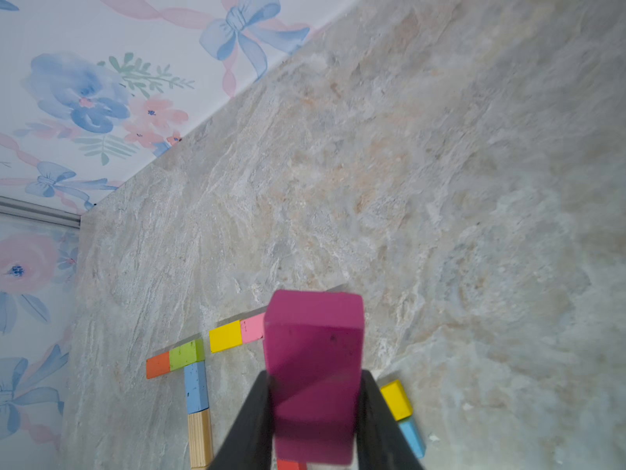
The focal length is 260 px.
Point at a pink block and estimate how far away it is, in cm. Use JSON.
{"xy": [312, 322], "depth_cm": 7.3}
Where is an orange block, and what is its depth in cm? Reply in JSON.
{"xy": [159, 364], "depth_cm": 41.9}
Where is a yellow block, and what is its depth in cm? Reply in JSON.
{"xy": [393, 392], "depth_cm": 25.9}
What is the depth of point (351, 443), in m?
0.084
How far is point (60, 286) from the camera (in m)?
0.661
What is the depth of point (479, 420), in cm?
23.5
